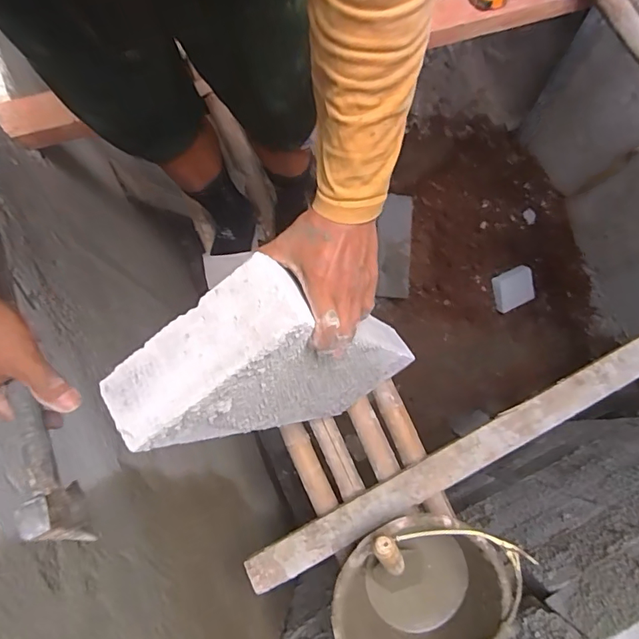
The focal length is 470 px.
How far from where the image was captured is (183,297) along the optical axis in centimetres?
247.5

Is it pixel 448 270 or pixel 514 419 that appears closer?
pixel 514 419

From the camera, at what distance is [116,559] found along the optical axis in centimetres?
72.4

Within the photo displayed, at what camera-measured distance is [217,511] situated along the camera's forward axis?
1.259 meters

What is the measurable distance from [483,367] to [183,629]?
2039mm

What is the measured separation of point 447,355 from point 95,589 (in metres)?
2.169

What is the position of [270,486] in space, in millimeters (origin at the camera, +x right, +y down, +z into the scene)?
(-218, 771, 2133)

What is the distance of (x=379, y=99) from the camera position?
1.138 feet

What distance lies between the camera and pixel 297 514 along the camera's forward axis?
224.0cm

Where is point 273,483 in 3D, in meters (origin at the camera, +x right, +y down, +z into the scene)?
(-0.213, 0.784, 2.205)

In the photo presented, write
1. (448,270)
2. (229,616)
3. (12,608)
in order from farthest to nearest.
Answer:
(448,270) > (229,616) > (12,608)

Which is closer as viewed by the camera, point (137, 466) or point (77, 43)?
point (77, 43)

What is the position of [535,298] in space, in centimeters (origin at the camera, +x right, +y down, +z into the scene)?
(123.0, -11.4, 257.9)

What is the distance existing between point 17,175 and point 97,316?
1.092 ft

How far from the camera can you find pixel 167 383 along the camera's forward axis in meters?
0.416

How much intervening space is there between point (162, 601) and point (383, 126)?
2.693 ft

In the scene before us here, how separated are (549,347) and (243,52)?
2.371 meters

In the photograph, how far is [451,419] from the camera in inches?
94.85

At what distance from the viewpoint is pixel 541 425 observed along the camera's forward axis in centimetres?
86.0

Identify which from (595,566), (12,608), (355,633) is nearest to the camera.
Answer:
(12,608)

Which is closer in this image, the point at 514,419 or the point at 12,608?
the point at 12,608

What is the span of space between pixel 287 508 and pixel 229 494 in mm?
882

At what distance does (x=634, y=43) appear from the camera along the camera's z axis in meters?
1.146
